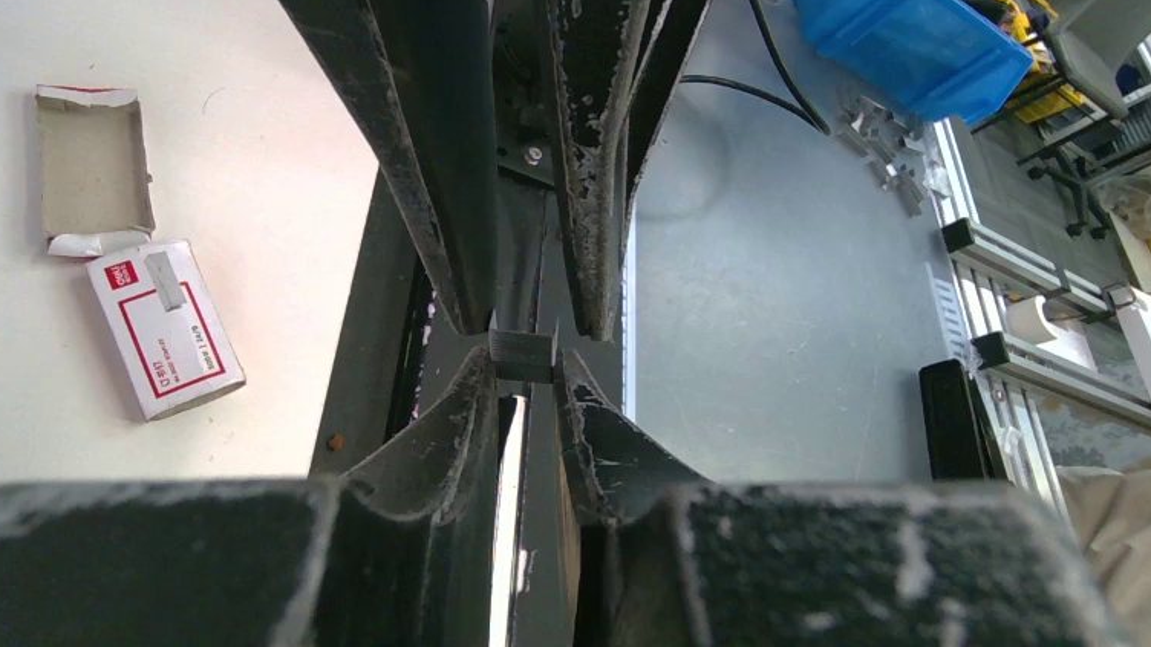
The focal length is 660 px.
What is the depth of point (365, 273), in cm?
33.2
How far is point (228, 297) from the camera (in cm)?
29.3
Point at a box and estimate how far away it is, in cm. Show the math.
Position in the image: (158, 306)
Opposite edges: (135, 246), (197, 405)
Apparent size = sqrt((197 - 135)^2 + (405 - 246)^2) = 171 px
True size ≈ 7.0 cm
Distance = focal length * true size / apparent size = 660 * 7.0 / 171 = 27.0 cm
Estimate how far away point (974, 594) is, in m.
0.031
